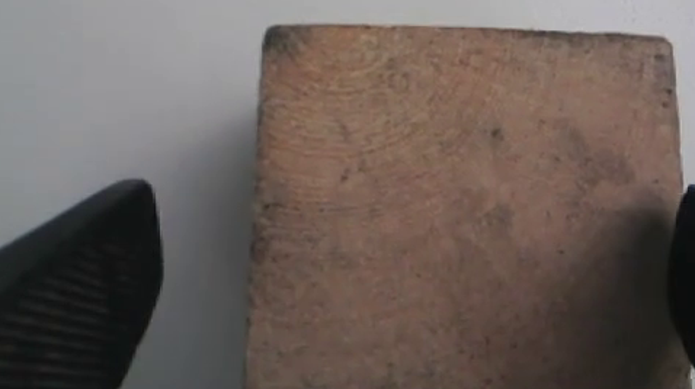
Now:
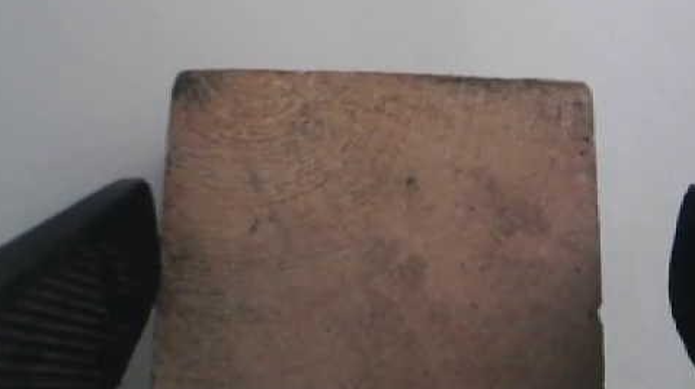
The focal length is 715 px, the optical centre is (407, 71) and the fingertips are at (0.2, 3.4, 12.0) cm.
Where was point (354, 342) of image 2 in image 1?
[444, 287]
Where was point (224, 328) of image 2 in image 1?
[317, 273]
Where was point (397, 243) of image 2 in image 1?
[484, 192]
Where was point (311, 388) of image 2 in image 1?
[403, 332]
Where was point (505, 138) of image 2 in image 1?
[588, 90]
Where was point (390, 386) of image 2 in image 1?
[480, 330]
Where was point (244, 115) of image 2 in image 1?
[333, 68]
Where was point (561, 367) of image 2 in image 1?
[646, 313]
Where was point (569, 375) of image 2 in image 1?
[654, 320]
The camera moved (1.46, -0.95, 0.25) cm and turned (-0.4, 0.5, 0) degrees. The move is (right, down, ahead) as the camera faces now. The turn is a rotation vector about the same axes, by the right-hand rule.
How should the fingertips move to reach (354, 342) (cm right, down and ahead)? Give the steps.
Match in image 1: (444, 287)
Lens distortion: small
Without the rotation = (444, 287) rotated by (0.4, -0.5, 0) degrees = (438, 281)
Parallax in x = 438 - 354 = 84 px
Pixels from centre = 438 - 407 = 31 px
Depth = (focal length · move right - pixels from centre · move ahead) / parallax = (715 · 1.46 - 31 · 0.25) / 84 = (1043.9 - 7.75) / 84 = 1036.15 / 84 = 12.3 cm
Right of the camera = (x - centre x) · depth / focal length = (354 - 407) · 12.3 / 715 = -0.9 cm
Down from the camera = (y - centre y) · depth / focal length = (342 - 71) · 12.3 / 715 = 4.7 cm
From the fingertips = (right, down, depth) - fingertips = (-0.9, 4.7, 12.3) - (0.2, 3.4, 12.0) = (-1.1, 1.3, 0.3) cm
Between the fingers? maybe
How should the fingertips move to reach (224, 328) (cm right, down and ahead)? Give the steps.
Match in image 1: (317, 273)
Lens distortion: small
Without the rotation = (317, 273) rotated by (0.4, -0.5, 0) degrees = (311, 268)
Parallax in x = 311 - 224 = 87 px
Pixels from centre = 311 - 407 = -96 px
Depth = (focal length · move right - pixels from centre · move ahead) / parallax = (715 · 1.46 - (-96) · 0.25) / 87 = (1043.9 - (-24)) / 87 = 1067.9 / 87 = 12.3 cm
Right of the camera = (x - centre x) · depth / focal length = (224 - 407) · 12.3 / 715 = -3.1 cm
Down from the camera = (y - centre y) · depth / focal length = (328 - 71) · 12.3 / 715 = 4.4 cm
From the fingertips = (right, down, depth) - fingertips = (-3.1, 4.4, 12.3) - (0.2, 3.4, 12.0) = (-3.3, 1.0, 0.3) cm
Between the fingers? maybe
